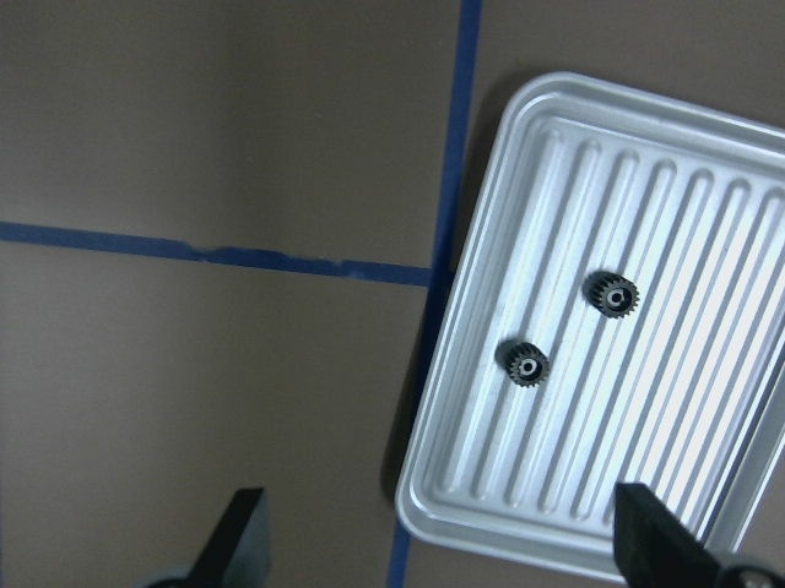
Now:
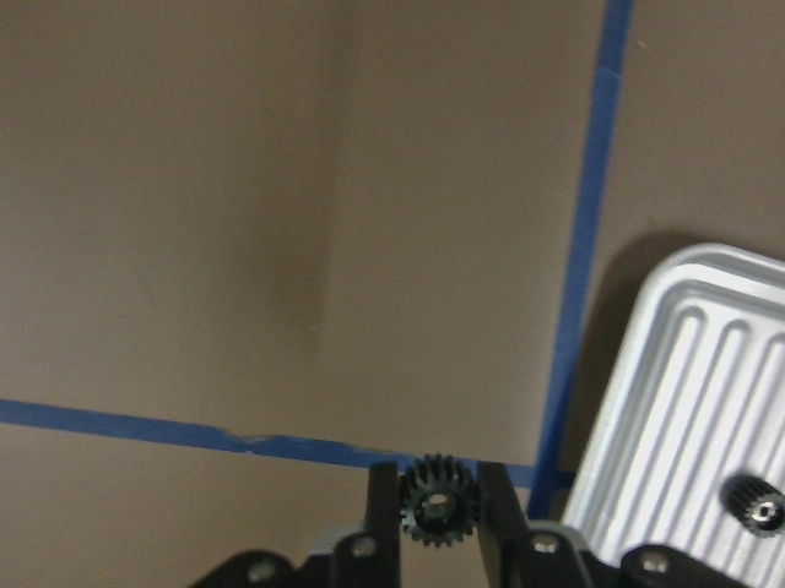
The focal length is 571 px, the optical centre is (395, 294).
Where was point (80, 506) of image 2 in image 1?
[78, 308]
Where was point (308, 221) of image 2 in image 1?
[239, 68]
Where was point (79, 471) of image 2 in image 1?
[75, 279]
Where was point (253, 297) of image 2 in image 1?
[200, 132]
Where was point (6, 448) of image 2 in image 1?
[19, 263]
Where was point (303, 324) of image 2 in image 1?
[241, 153]
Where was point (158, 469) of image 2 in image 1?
[137, 277]
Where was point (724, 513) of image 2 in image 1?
[587, 305]
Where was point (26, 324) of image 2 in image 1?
[28, 160]
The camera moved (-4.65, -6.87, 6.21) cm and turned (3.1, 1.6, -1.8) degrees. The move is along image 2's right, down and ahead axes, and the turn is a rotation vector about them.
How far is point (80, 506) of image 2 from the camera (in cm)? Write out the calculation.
Match in image 1: (78, 308)
Lens distortion: small
Corrected for the turn = (78, 308) rotated by (-3.1, -1.6, 1.8) degrees = (55, 329)
Disparity in y = 329 − 506 = -177 px
Pixels from centre = 329 − 294 = 35 px
Depth = (focal length × move down − pixels from centre × move ahead) ÷ disparity = (571 × (-6.87) − 35 × 6.21) ÷ (-177) = (-3922.77 − 217.35) ÷ (-177) = -4140.12 ÷ (-177) = 23.4 cm
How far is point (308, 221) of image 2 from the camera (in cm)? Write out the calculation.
Match in image 1: (239, 68)
Lens distortion: small
Corrected for the turn = (239, 68) rotated by (-3.1, -1.6, 1.8) degrees = (232, 96)
Disparity in y = 96 − 221 = -125 px
Pixels from centre = 96 − 294 = -198 px
Depth = (focal length × move down − pixels from centre × move ahead) ÷ disparity = (571 × (-6.87) − (-198) × 6.21) ÷ (-125) = (-3922.77 − (-1229.58)) ÷ (-125) = -2693.19 ÷ (-125) = 21.5 cm
